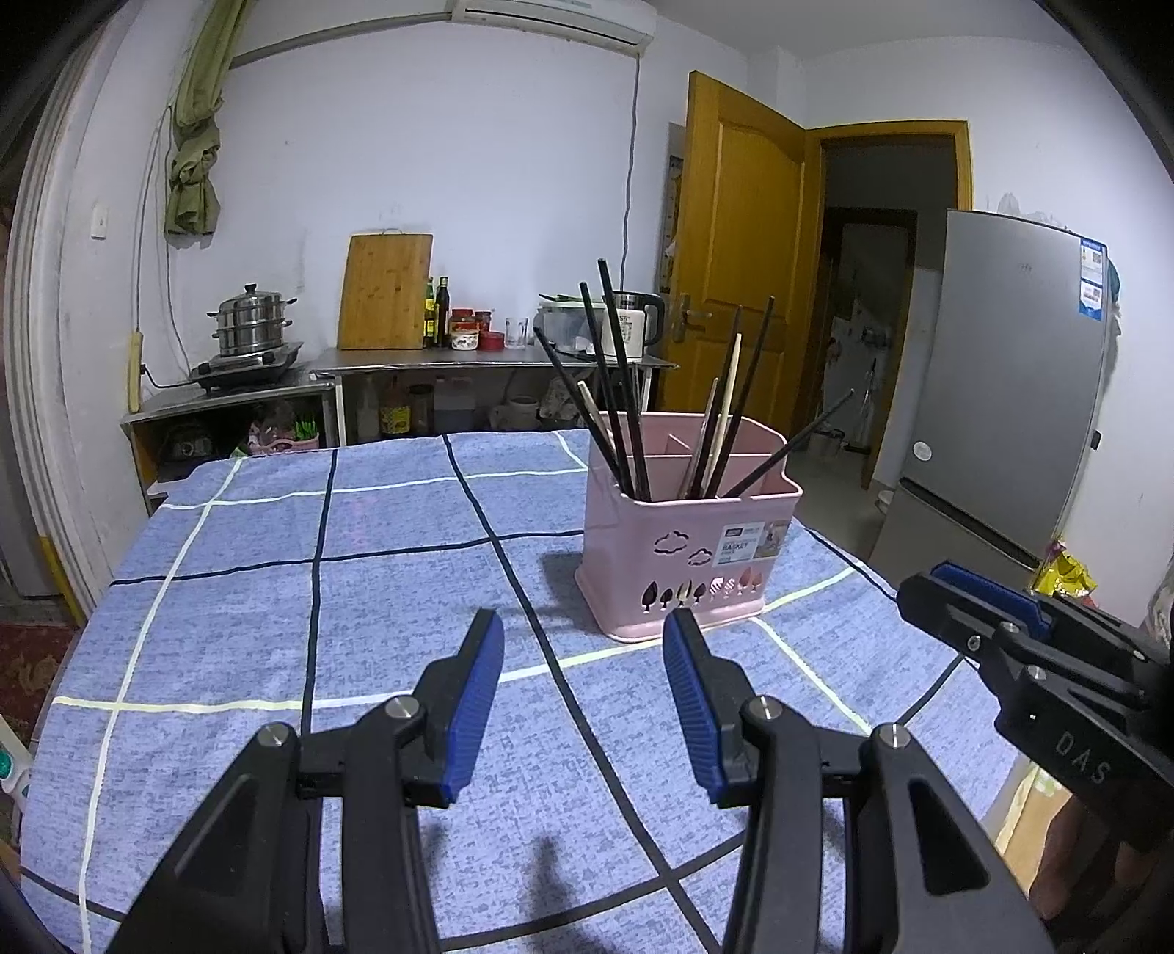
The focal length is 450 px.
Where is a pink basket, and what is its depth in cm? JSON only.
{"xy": [654, 558], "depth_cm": 28.8}
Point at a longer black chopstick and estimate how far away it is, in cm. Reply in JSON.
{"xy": [711, 488], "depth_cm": 29.4}
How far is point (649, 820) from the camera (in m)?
0.186
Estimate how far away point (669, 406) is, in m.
1.676
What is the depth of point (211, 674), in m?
0.214
